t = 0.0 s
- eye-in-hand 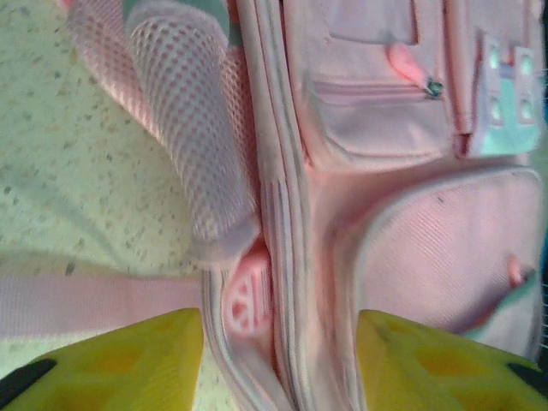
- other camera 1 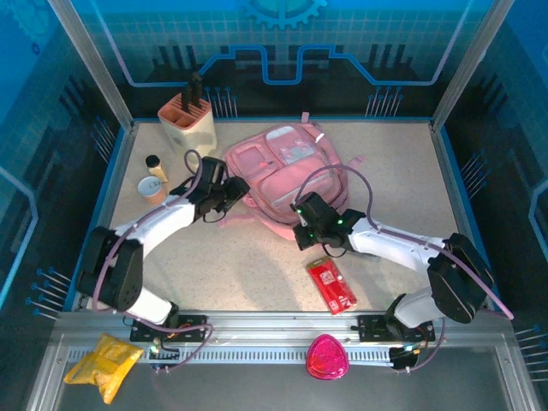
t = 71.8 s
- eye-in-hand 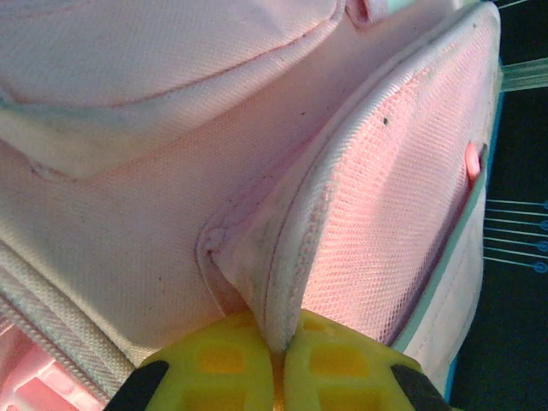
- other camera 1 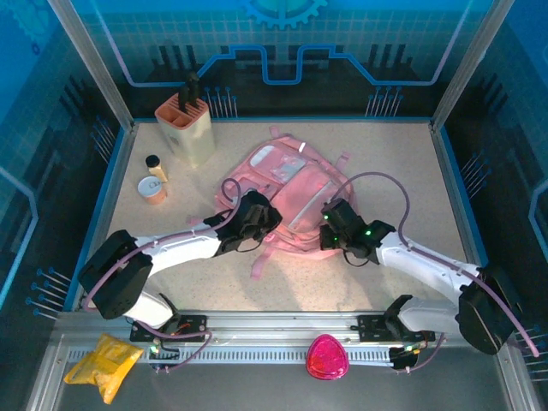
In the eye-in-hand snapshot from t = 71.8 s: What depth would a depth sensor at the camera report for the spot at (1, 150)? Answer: 3.1in
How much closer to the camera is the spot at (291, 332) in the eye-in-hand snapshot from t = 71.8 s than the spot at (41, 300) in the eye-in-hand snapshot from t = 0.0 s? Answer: 2.8in
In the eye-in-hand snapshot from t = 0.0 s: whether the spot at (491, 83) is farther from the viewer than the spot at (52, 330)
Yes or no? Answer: yes
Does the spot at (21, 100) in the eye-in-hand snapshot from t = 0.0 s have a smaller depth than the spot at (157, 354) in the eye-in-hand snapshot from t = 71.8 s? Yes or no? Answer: no
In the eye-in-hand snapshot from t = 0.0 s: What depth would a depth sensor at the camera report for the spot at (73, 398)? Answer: 2.3in
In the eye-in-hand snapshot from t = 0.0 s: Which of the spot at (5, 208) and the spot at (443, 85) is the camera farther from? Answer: the spot at (443, 85)
